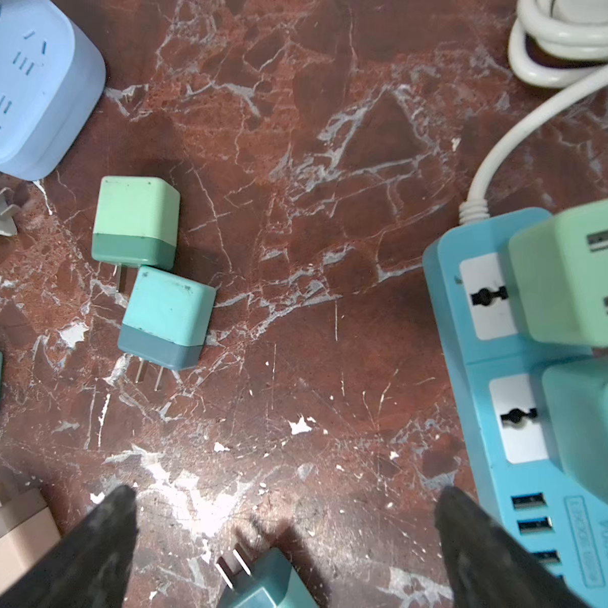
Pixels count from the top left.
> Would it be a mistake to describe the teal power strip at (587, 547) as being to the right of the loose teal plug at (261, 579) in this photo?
no
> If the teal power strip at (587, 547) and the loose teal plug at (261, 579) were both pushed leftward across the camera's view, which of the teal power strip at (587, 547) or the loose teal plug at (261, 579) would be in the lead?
the loose teal plug
